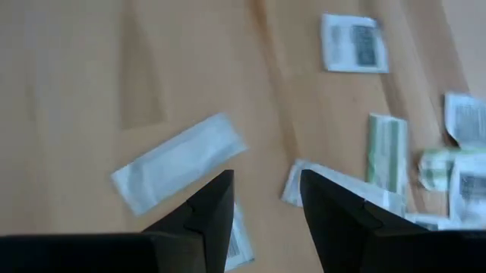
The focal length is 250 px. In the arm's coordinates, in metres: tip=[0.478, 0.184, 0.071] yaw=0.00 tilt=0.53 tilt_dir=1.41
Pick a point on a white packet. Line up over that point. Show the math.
White packet: at (161, 173)
Going straight down, the gripper lands at: (253, 177)
Error right in the image: about -0.064 m
Error up in the image: about 0.003 m
Image right, in the arm's axes = (cos(yaw), sin(yaw)) = (cos(0.00), sin(0.00)) = (1.000, 0.000)
Image up, in the arm's axes = (-sin(yaw), cos(yaw)) = (0.000, 1.000)
Move = error right * image right + error up * image up = -0.064 * (1.000, 0.000) + 0.003 * (0.000, 1.000) = (-0.064, 0.003) m
Goal = tip + move = (0.478, 0.184) + (-0.064, 0.003) = (0.414, 0.187) m
Length of the move = sqrt((-0.064)^2 + 0.003^2) = 0.064 m
Lined up before the move (within 0.02 m)? 0.064 >= 0.02, so no
